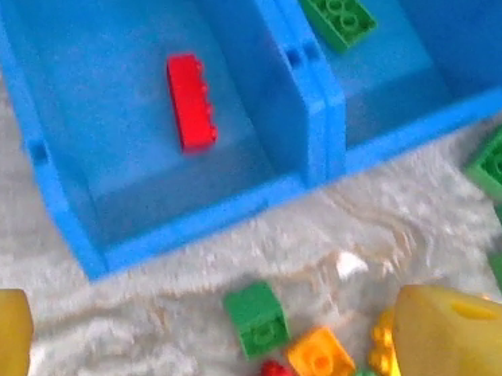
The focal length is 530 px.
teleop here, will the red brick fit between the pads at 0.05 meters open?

yes

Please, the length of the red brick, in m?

0.070 meters

